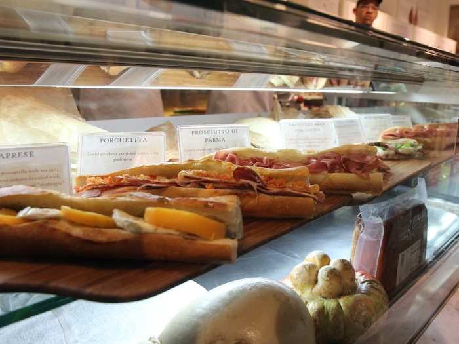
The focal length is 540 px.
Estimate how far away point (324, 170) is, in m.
0.599
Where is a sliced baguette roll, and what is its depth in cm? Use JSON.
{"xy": [195, 165], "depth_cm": 54.5}
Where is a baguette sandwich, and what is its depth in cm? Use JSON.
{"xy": [216, 183], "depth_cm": 50.9}
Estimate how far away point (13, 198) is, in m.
0.424
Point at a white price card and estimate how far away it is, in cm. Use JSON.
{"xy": [119, 151], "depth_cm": 57.3}
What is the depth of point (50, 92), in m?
0.648
